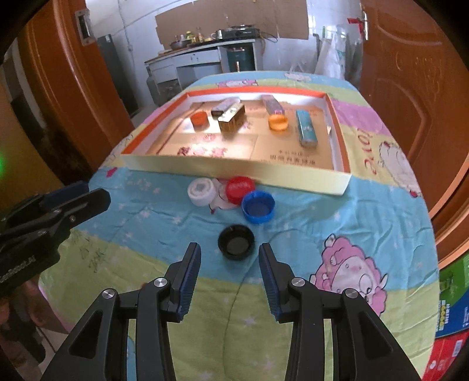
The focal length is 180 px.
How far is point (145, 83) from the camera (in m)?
2.080
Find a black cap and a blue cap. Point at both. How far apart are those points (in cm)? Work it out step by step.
Black cap: at (236, 238), depth: about 15.5 cm
Blue cap: at (258, 204), depth: about 17.0 cm
Offset in the image plane: about 3.6 cm
Depth offset = 17.0 - 15.5 = 1.5 cm
Distance = sqrt(offset in the image plane^2 + depth offset^2) = sqrt(3.6^2 + 1.5^2) = 3.9 cm
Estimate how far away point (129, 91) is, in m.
2.082
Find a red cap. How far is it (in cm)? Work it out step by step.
Position in the image: (240, 185)
Edges: (228, 199), (249, 177)
Size in the image = sqrt((249 - 228)^2 + (199 - 177)^2) = 30 px
Actual size: about 3.1 cm
Depth = focal length * actual size / size in the image = 180 * 3.1 / 30 = 18.6 cm
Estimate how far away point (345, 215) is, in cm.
15.0
